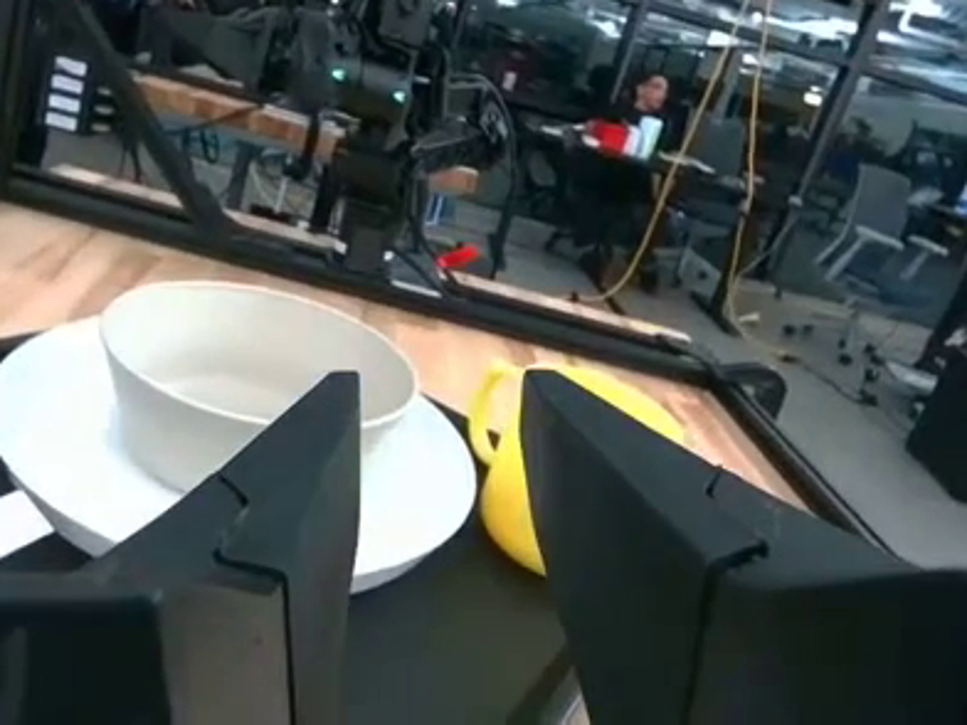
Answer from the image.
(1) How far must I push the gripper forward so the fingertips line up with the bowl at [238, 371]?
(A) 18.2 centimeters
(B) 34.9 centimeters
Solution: (B)
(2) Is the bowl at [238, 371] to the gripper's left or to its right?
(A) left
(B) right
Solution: (A)
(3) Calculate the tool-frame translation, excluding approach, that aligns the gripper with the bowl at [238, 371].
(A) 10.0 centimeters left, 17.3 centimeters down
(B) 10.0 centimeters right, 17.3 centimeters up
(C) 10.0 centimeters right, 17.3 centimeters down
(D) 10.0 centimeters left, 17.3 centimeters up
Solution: (A)
